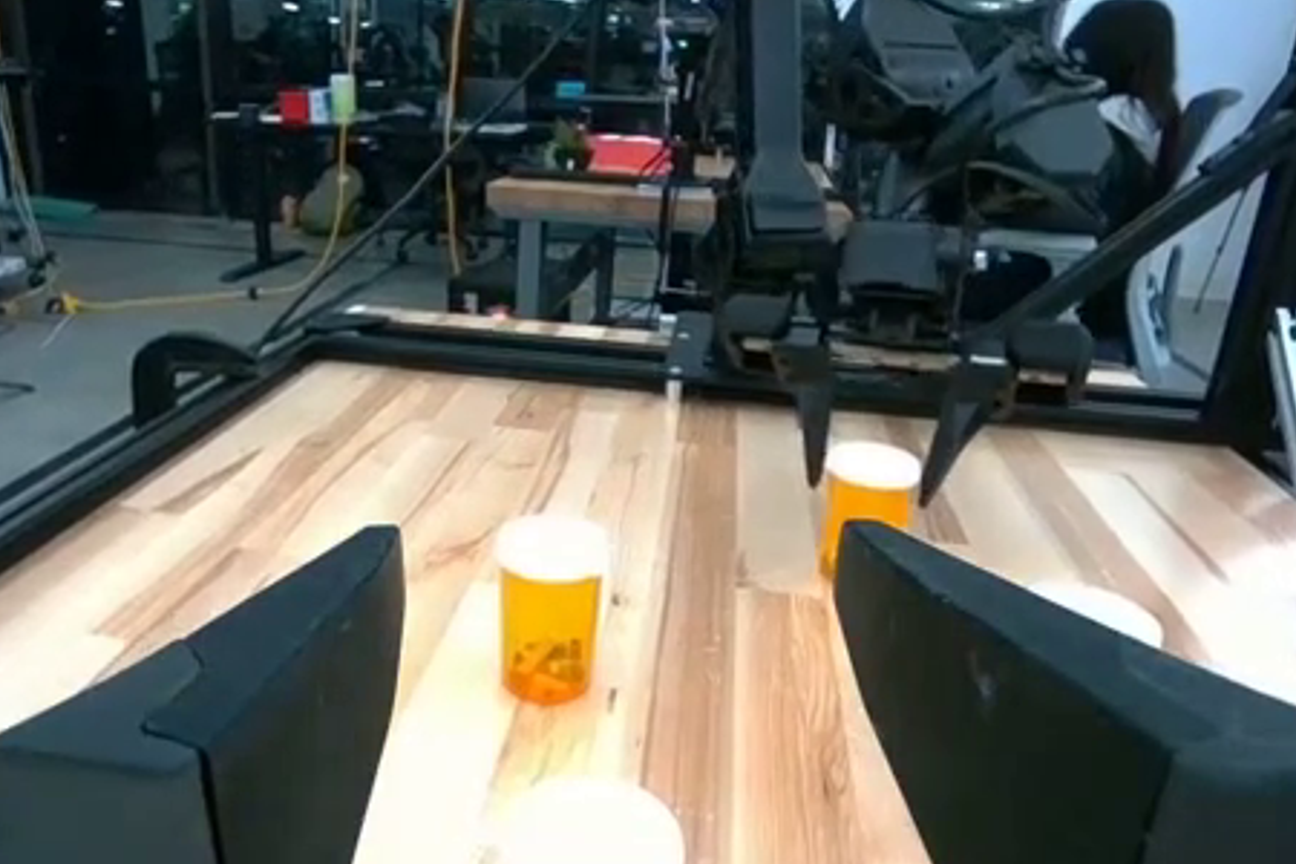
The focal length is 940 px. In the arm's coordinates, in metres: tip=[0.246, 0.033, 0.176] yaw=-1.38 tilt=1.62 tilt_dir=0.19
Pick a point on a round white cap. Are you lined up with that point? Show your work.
Round white cap: pixel (548, 548)
Where the gripper would land if it went straight down: below the picture
Error right in the picture ≈ -0.004 m
Error up in the picture ≈ 0.245 m
Picture right, in the arm's axes = (cos(yaw), sin(yaw)) = (cos(-1.38), sin(-1.38)) = (0.190, -0.982)
Picture up, in the arm's axes = (-sin(yaw), cos(yaw)) = (0.982, 0.190)
Move = error right × picture right + error up × picture up = -0.004 × (0.190, -0.982) + 0.245 × (0.982, 0.190) = (0.240, 0.050) m
New position = tip + move = (0.246, 0.033) + (0.240, 0.050) = (0.486, 0.083) m
Distance to move = √(0.240² + 0.050²) = 0.245 m
Lined up (within 0.02 m)? 0.245 ≥ 0.02, so no
